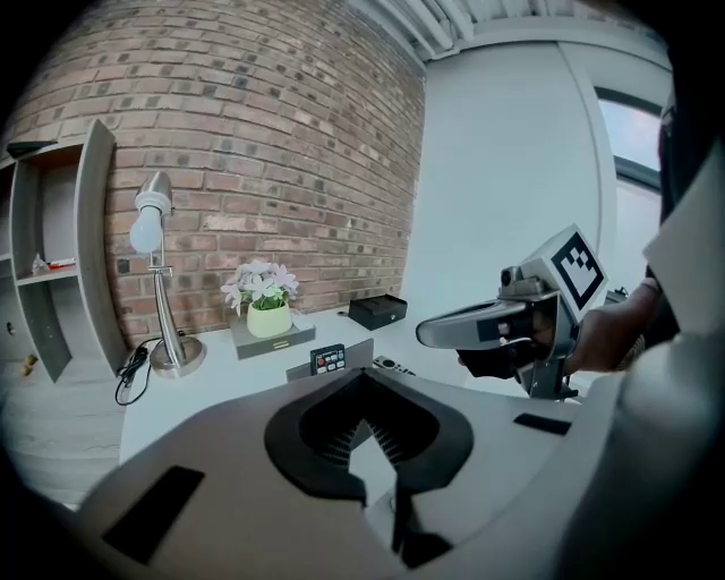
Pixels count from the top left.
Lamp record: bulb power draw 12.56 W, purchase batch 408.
what is distance of the holder at (359, 355) to the camera Answer: Around 271 millimetres.
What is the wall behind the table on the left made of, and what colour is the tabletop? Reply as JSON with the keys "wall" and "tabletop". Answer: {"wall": "brick", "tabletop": "white"}
Which one's further back, the surface at (458, 372) or the surface at (377, 315)? Answer: The surface at (377, 315).
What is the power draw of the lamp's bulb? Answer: The lamp's bulb draws 12.56 W.
Give the 3D distance separating the surface at (377, 315) and the holder at (359, 355). Answer: Around 382 millimetres.
Tell me if the surface at (283, 364) is nearer to the camera than 200 millimetres. Reply YES or NO. Answer: NO.
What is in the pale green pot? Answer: It holds a bunch of pale flowers with green leaves.
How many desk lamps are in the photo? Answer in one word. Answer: One
